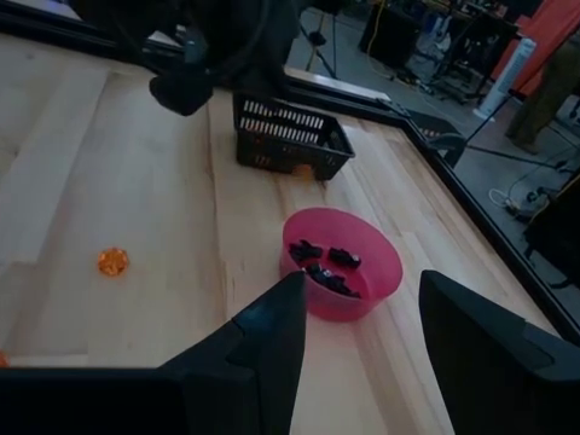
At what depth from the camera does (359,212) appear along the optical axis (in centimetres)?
50.5

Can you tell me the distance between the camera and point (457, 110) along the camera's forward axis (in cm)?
385.2

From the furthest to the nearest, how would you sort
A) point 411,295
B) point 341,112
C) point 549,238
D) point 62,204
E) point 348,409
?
point 549,238 → point 341,112 → point 411,295 → point 62,204 → point 348,409

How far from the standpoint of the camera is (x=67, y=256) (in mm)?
328

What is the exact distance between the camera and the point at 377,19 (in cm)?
382.3

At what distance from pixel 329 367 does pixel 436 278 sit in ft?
0.807

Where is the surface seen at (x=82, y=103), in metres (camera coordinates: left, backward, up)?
(0.250, -0.500, 0.139)

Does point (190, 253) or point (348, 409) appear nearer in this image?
point (348, 409)

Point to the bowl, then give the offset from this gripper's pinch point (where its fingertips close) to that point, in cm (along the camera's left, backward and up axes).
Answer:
(343, 259), offset (-3.6, -29.8, -2.4)

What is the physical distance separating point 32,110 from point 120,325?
30.1cm

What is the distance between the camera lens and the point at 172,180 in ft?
1.447

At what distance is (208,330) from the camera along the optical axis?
0.314 meters

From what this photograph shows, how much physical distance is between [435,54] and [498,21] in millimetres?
783

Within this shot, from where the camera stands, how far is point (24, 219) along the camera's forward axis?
1.127 ft

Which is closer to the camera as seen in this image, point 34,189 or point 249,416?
point 249,416

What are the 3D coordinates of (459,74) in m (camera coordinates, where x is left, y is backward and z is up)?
(-1.994, -4.458, 1.682)

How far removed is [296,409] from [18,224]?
266 millimetres

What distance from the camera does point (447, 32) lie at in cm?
436.9
